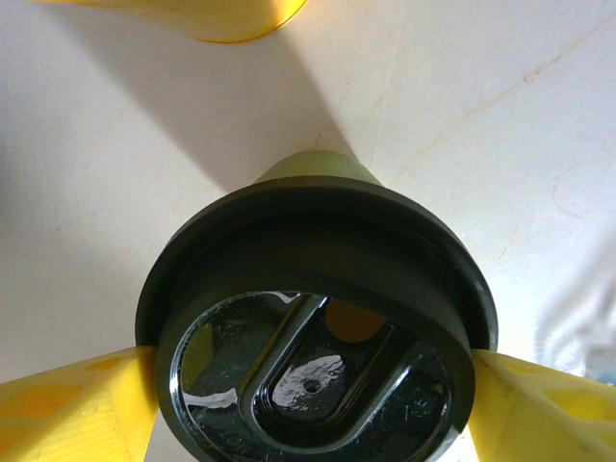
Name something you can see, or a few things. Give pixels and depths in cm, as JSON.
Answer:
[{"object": "round black lid", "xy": [318, 319], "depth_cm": 8.1}]

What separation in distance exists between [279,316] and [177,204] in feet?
0.440

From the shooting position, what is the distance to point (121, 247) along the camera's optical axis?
207 mm

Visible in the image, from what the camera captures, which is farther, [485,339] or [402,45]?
[402,45]

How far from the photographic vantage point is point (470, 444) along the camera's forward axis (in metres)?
0.257

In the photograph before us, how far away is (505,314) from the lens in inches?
8.44

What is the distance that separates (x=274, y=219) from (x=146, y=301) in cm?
3.7

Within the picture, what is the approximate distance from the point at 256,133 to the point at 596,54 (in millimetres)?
152

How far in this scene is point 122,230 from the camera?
0.666 feet

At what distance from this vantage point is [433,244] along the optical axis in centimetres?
8.4

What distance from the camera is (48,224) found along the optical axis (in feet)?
0.668

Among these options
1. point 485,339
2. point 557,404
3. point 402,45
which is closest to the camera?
point 557,404

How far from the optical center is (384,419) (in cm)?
8.9

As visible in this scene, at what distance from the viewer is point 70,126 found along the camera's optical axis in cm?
18.2

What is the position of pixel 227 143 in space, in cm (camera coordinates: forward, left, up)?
(18.2, 3.8, 4.2)

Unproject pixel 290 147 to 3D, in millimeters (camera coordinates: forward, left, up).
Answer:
(182, 8, 40)
